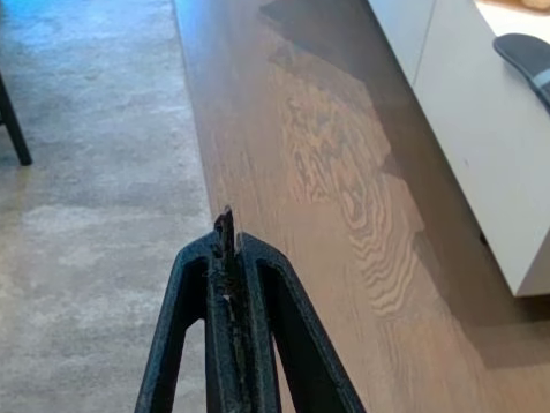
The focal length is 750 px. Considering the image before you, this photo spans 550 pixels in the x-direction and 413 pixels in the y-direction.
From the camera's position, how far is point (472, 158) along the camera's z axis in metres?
1.444

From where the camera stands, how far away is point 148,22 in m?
2.039

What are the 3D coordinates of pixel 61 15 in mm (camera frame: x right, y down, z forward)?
(-588, -516, 2042)

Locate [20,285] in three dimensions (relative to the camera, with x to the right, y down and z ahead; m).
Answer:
(-0.495, 0.152, 1.384)

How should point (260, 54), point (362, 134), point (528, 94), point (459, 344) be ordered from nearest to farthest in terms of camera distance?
point (528, 94) → point (459, 344) → point (362, 134) → point (260, 54)

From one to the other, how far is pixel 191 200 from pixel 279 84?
1.457 feet

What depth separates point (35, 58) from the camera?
1902mm

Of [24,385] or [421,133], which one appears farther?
[421,133]

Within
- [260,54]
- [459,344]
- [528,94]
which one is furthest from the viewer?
[260,54]

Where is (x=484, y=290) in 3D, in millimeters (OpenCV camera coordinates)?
(385, 163, 1456)

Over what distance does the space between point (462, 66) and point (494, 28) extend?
136 mm

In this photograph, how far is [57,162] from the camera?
1.631 meters

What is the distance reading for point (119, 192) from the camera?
1.578 meters

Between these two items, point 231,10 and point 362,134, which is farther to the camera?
point 231,10

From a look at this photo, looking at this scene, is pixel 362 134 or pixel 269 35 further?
pixel 269 35

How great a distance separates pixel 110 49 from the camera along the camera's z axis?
194.0cm

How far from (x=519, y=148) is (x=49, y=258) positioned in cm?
86.9

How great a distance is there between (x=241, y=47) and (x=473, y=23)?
0.720 m

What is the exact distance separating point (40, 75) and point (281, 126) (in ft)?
2.037

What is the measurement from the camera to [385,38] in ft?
6.669

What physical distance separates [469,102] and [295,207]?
384 millimetres

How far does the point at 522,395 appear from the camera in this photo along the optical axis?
4.253 ft

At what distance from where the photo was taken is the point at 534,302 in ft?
4.730
